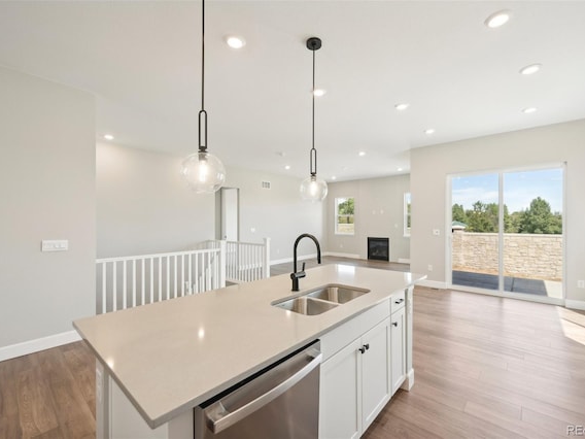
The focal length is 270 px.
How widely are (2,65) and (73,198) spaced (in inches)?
52.3

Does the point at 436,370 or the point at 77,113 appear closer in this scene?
the point at 436,370

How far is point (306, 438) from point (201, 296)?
101 cm

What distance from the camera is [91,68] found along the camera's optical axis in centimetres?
265

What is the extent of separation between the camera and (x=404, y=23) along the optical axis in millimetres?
1932

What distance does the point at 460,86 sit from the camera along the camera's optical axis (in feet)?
9.24

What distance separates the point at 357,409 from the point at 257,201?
656cm

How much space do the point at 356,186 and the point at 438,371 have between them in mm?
7427

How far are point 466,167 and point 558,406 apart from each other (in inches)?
153

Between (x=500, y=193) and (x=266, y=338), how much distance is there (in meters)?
5.15

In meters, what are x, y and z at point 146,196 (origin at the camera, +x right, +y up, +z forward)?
(-2.87, 0.46, 5.45)

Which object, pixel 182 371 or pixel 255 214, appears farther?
pixel 255 214

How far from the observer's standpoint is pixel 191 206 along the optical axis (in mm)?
6095

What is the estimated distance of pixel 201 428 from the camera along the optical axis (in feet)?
2.63

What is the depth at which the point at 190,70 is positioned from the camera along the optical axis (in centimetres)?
265

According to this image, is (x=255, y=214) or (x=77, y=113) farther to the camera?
(x=255, y=214)

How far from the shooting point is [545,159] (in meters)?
4.03

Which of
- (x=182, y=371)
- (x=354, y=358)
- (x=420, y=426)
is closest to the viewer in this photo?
(x=182, y=371)

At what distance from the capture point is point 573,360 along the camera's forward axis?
2477mm

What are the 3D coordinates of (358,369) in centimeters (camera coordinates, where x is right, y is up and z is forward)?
(38, -85, 151)

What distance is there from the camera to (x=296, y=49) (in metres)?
2.28

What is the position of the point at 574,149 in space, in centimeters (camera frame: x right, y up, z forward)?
(420, 104, 381)

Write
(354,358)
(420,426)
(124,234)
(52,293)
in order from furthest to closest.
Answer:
(124,234)
(52,293)
(420,426)
(354,358)
